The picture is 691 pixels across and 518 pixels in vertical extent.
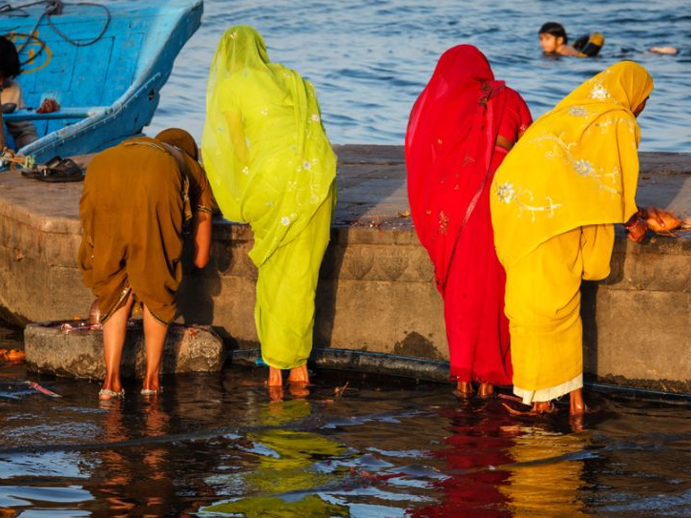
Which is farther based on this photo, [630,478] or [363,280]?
[363,280]

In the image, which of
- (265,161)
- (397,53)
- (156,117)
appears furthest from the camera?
(397,53)

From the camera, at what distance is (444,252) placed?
1155cm

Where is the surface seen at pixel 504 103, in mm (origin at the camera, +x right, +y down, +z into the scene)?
(744, -729, 11472)

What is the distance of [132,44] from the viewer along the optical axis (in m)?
23.7

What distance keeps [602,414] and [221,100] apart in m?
2.39

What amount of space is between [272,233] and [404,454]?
70.5 inches

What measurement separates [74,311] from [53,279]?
0.22m

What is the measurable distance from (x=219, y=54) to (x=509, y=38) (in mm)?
33345

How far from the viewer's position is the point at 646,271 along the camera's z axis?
1169 cm

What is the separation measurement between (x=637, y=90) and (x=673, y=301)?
3.83ft

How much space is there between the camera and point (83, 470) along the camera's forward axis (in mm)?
9881

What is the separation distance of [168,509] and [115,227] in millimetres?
2755

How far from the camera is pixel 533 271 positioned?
35.2ft

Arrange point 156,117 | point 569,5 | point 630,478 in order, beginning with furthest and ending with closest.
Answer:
point 569,5
point 156,117
point 630,478

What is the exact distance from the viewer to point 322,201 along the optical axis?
38.8 feet

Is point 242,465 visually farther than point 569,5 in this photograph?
No

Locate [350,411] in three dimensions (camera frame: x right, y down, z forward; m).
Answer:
(0.03, 0.74, 11.80)

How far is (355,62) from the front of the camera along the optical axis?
4090cm

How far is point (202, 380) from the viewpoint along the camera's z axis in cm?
1285

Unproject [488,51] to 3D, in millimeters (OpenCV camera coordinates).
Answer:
(2532, -3675, 43451)

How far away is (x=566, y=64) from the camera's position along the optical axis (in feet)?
128
